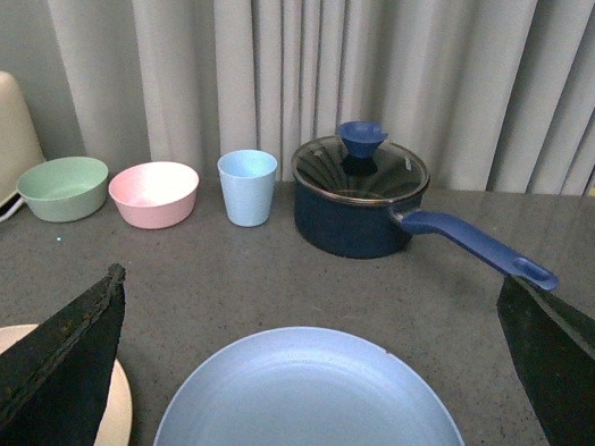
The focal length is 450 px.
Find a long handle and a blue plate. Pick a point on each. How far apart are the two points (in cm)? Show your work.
Long handle: at (474, 244), depth: about 41.8 cm
Blue plate: at (303, 395), depth: about 37.9 cm
Difference in the image plane: about 20.2 cm
Depth difference = 41.8 - 37.9 = 3.9 cm
Total distance = sqrt(difference in the image plane^2 + depth difference^2) = sqrt(20.2^2 + 3.9^2) = 20.6 cm
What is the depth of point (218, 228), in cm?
59.2
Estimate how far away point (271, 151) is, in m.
0.670
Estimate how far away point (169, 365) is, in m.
0.408
